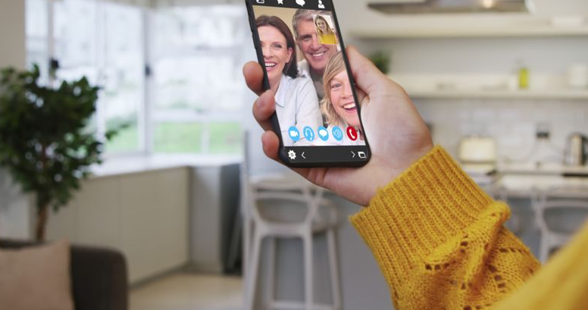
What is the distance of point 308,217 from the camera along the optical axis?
453 cm

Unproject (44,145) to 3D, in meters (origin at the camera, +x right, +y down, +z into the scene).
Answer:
(-1.18, -0.04, 3.99)

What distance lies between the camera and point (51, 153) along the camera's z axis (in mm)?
4205

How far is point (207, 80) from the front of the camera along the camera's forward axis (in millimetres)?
7389

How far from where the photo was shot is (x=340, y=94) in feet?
3.67

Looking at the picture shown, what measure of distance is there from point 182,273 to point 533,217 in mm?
3243

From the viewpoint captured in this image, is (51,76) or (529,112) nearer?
(51,76)

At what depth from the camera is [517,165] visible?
664 centimetres

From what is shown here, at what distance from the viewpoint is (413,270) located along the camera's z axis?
804 mm

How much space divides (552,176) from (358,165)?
17.8 feet

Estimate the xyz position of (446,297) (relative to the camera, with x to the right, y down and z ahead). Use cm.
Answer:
(14, 13, 79)

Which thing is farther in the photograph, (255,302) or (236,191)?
(236,191)

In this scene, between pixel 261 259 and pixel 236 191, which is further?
pixel 236 191

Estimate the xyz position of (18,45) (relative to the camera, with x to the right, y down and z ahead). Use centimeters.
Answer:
(-144, -57, 442)

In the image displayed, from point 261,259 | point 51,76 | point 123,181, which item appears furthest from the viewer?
point 123,181

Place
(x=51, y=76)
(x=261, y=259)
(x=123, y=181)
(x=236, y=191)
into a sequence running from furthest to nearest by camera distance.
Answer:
(x=236, y=191) > (x=123, y=181) > (x=261, y=259) > (x=51, y=76)

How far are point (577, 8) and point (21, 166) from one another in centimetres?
451

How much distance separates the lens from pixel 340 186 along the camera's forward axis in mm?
1002

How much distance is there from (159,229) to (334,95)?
17.9ft

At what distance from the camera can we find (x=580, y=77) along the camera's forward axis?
6411 mm

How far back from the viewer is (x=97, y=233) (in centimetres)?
567

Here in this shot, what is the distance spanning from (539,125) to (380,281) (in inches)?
106

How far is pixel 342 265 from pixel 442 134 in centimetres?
252
